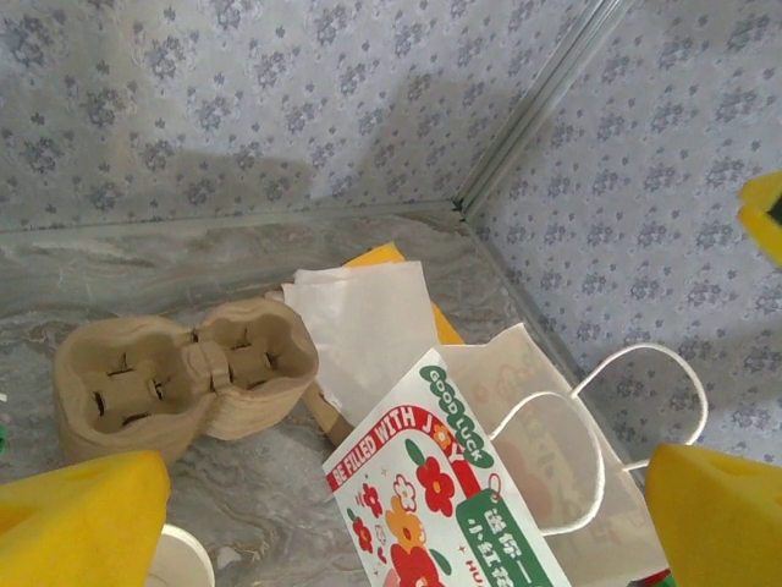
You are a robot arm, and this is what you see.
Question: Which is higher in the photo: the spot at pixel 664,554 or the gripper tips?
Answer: In the photo, the gripper tips appear higher than the spot at pixel 664,554.

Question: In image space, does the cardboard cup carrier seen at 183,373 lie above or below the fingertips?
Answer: In the camera image, the cardboard cup carrier seen at 183,373 is above the fingertips.

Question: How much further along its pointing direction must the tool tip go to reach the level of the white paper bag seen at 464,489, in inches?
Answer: Roughly 7.4 inches ahead of the tips.

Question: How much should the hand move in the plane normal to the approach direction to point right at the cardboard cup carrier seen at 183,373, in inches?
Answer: It's 7.3 inches to the left and 6.5 inches down.

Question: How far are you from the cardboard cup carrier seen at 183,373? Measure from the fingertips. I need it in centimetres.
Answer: 36.5 centimetres, roughly.

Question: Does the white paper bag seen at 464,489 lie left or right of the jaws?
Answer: That's right.

